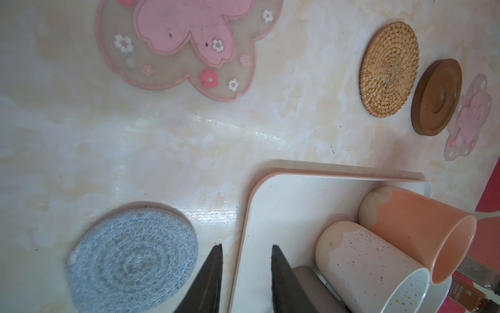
**Question:** Quick sanity check: is the rattan coaster at <389, 66> closer than 0.6 m to the end effector tips? Yes or no?
**Answer:** yes

**Question:** how far away is the dark brown coaster at <436, 96> from the camera in this shot
Report lengths in meters.
**Answer:** 0.275

**Question:** what correction lines the end effector up with the grey-blue crocheted coaster at <132, 260>? horizontal and vertical
Report lengths in meters. Count right and up as positive.
**Answer:** [-0.108, -0.071]

**Question:** Sideways move to line up with the dark brown coaster at <436, 96>, please. Report lengths in meters. Positive means right.
**Answer:** 0.299

**Question:** How much approach distance remains between the fingertips and the grey-blue crocheted coaster at <132, 260>, in meters?
**Answer:** 0.043

